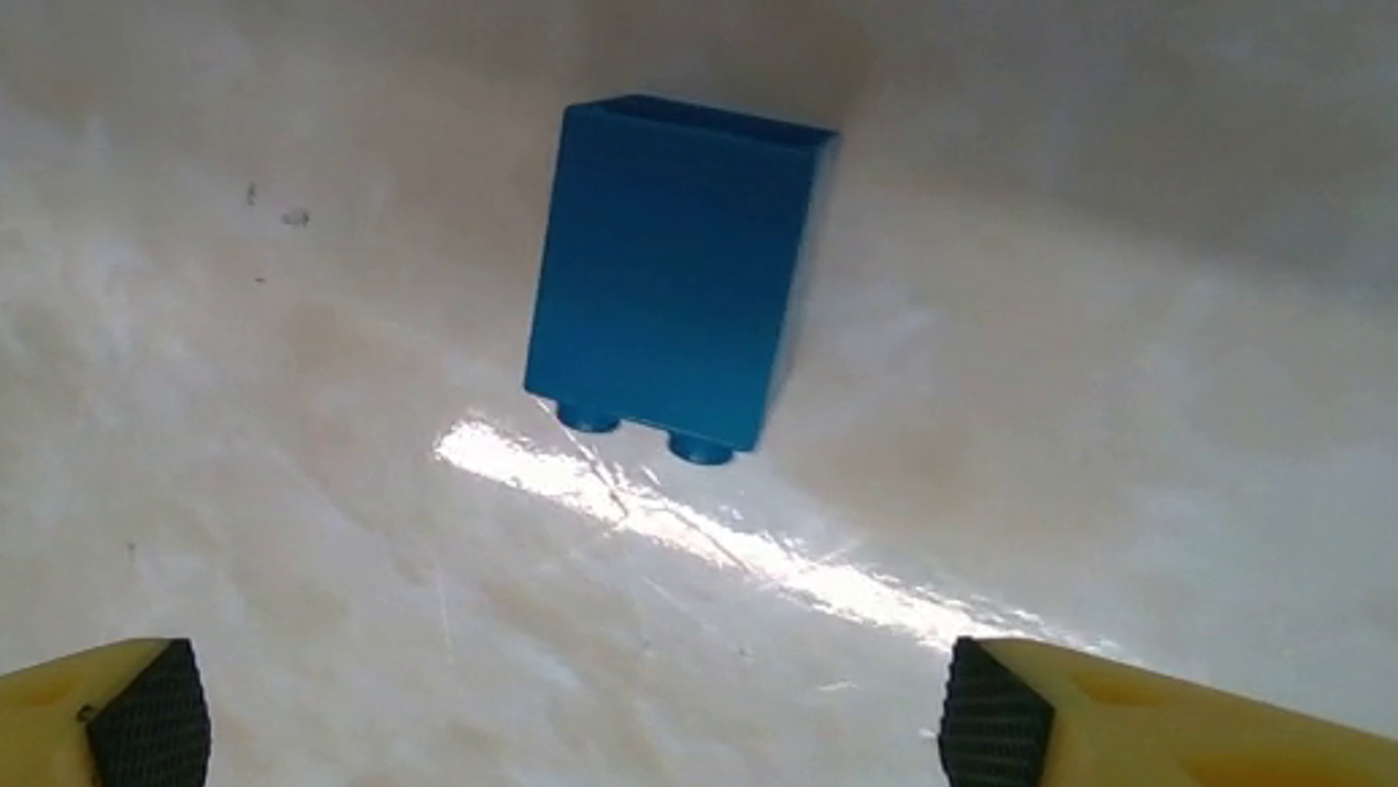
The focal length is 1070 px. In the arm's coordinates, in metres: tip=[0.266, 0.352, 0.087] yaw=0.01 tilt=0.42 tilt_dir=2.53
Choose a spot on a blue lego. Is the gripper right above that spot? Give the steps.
Blue lego: at (682, 198)
Going straight down, the gripper lands at: (707, 481)
Offset right in the image ≈ -0.003 m
Offset up in the image ≈ 0.038 m
Image right, in the arm's axes = (cos(yaw), sin(yaw)) = (cos(0.01), sin(0.01)) = (1.000, 0.010)
Image up, in the arm's axes = (-sin(yaw), cos(yaw)) = (-0.010, 1.000)
Move = offset right * image right + offset up * image up = -0.003 * (1.000, 0.010) + 0.038 * (-0.010, 1.000) = (-0.003, 0.038) m
Goal = tip + move = (0.266, 0.352) + (-0.003, 0.038) = (0.263, 0.390) m
Length of the move = sqrt((-0.003)^2 + 0.038^2) = 0.038 m
Lined up (within 0.02 m)? 0.038 >= 0.02, so no
